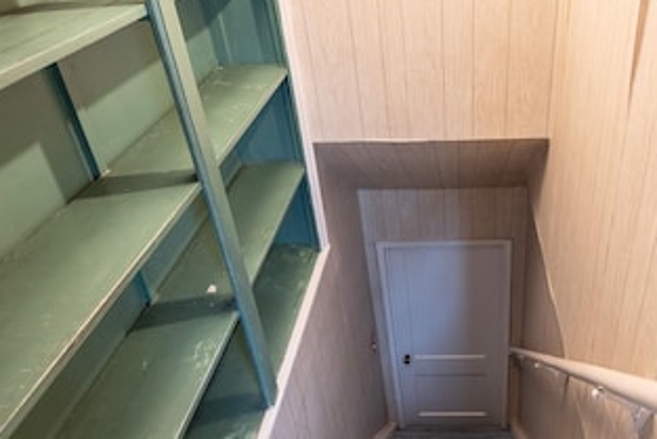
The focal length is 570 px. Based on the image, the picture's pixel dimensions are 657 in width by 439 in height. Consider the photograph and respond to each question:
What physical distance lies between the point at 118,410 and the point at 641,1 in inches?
60.0

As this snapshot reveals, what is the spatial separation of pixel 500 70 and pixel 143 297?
159 cm

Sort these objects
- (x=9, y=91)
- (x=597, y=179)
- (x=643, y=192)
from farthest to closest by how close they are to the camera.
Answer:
(x=597, y=179), (x=9, y=91), (x=643, y=192)

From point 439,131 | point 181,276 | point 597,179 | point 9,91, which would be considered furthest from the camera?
point 439,131

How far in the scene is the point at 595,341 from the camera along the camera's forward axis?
1.63m

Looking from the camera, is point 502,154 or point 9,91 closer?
point 9,91

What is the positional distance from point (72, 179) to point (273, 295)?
41.5 inches

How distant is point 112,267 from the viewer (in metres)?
1.25

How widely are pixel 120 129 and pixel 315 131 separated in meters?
1.08

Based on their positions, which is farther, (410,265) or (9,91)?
(410,265)

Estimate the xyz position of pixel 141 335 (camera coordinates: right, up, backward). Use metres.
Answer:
(-0.49, -0.31, -1.71)

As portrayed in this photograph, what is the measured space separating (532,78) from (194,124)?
1.51 m

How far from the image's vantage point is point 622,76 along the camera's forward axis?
1.25m

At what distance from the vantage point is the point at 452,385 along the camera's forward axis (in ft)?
13.9

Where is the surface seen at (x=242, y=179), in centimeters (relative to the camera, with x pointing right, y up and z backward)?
(-32, 17, -241)

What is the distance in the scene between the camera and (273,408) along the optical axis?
1.93 m

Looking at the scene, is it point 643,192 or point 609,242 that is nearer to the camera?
point 643,192

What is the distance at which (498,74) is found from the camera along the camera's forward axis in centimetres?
229

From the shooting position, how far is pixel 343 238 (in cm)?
325

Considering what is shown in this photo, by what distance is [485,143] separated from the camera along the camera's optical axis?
99.5 inches

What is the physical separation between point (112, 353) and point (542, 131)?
1.83 m

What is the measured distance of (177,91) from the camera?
1.35 meters

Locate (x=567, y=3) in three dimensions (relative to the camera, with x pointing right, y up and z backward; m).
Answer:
(0.87, 0.79, -1.90)
